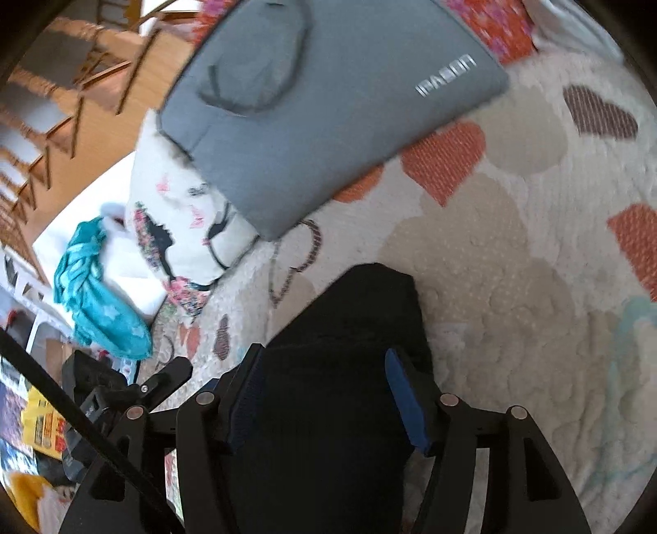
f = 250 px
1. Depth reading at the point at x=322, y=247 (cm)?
26.4 cm.
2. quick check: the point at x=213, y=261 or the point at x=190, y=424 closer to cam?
The point at x=190, y=424.
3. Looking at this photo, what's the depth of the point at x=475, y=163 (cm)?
15.6 cm.
